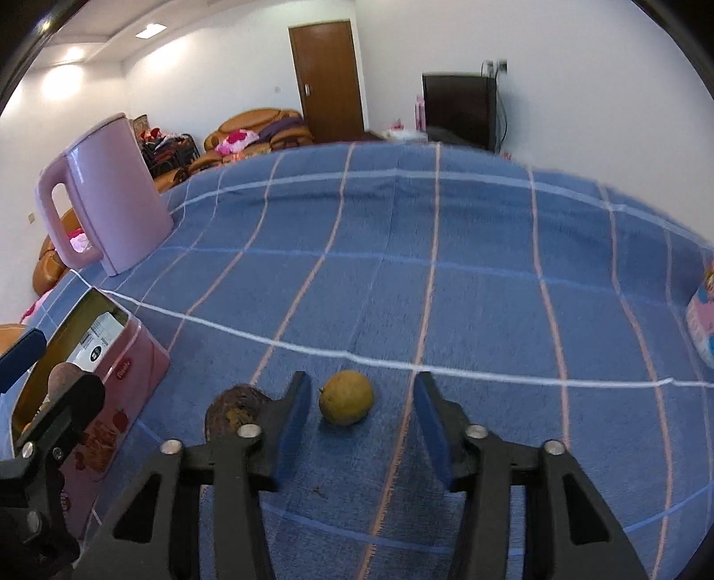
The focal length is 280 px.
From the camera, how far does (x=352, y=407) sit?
117mm

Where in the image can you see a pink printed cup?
[703, 321]

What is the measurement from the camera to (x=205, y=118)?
2756mm

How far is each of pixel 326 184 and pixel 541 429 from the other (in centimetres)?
26.2

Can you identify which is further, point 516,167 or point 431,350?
point 516,167

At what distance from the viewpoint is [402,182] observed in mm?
226

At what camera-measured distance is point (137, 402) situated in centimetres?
13.4

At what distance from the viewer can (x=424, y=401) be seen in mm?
98

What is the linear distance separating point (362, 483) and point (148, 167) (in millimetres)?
4293

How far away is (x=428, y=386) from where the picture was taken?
102 mm

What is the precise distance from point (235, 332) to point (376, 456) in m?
0.12

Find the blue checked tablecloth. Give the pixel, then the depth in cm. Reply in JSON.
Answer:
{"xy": [446, 290], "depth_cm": 18.2}

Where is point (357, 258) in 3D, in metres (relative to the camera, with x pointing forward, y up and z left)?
(0.215, 0.038, 0.002)

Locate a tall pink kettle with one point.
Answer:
(112,196)

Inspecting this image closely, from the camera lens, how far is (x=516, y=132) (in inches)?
40.31

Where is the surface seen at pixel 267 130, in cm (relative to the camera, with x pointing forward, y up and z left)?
(266.1, 211.1, 110.1)

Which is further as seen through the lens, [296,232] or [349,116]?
[349,116]

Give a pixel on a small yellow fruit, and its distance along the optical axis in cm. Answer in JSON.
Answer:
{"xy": [347, 397], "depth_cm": 11.8}

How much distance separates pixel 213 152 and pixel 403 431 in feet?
12.14

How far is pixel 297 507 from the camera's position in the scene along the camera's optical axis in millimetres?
98

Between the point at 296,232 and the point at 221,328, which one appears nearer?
the point at 221,328
